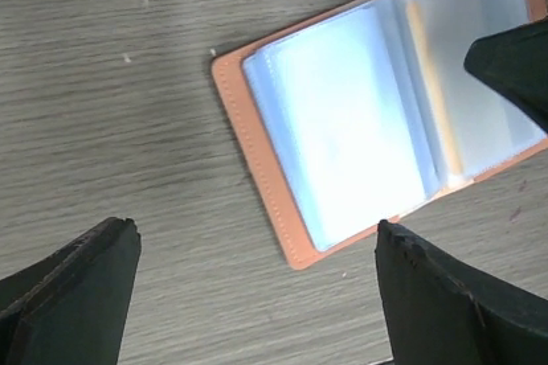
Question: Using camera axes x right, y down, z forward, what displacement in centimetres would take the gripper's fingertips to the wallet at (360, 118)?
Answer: 4.5, -4.3, 8.1

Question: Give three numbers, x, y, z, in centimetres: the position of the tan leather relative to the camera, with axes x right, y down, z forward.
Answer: -1.5, -4.2, 21.3

